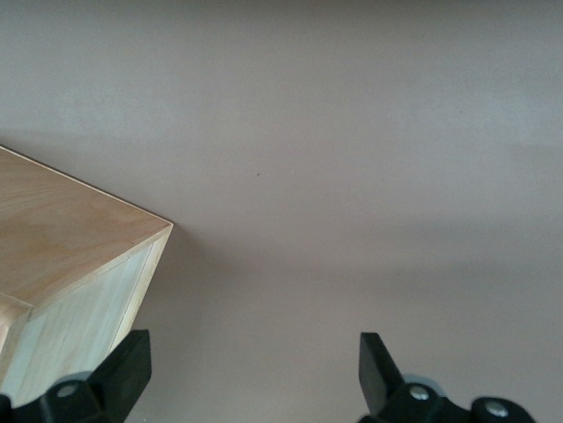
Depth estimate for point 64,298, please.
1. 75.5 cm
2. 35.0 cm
2. 35.0 cm
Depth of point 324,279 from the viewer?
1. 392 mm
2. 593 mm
2. 593 mm
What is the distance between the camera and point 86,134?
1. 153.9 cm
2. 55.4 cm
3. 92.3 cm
2. 55.4 cm
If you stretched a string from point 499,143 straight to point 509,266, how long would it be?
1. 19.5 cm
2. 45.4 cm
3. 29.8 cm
1. 19.5 cm
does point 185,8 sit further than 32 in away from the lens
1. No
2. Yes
1. No
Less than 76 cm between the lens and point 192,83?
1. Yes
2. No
1. Yes
